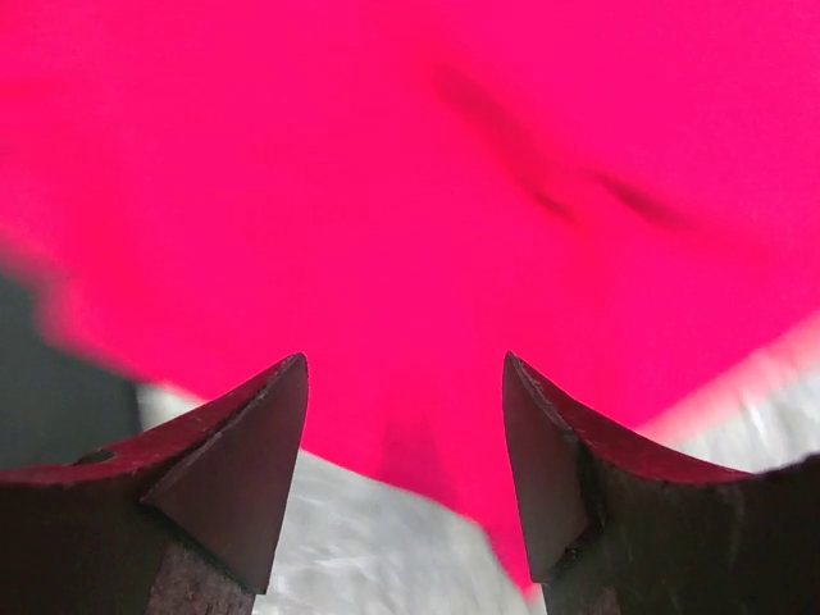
> How far must I push the gripper forward so the fingertips line up with the t-shirt at column 410, row 154?
approx. 11.1cm
